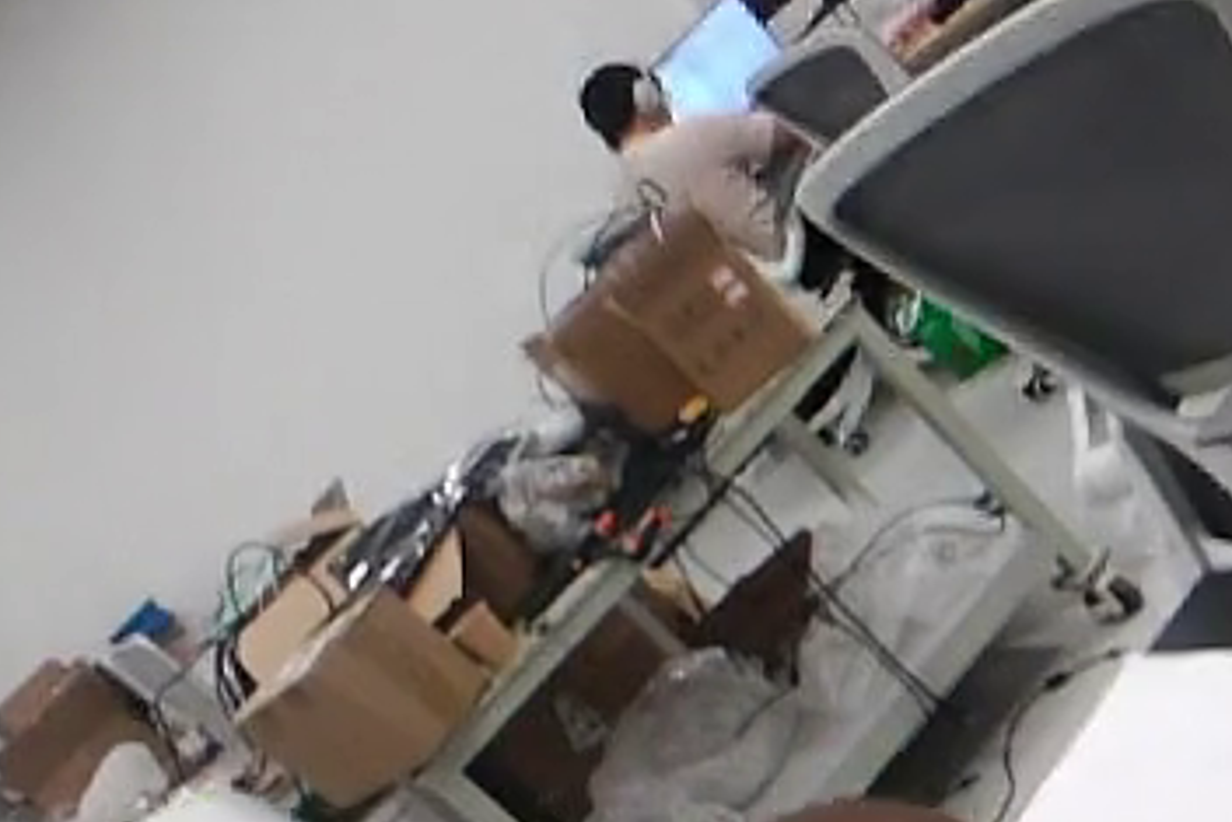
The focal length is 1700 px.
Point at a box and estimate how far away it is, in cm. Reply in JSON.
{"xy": [369, 697], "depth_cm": 194.7}
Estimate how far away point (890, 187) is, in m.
1.257
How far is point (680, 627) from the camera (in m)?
2.451
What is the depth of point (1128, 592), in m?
2.262
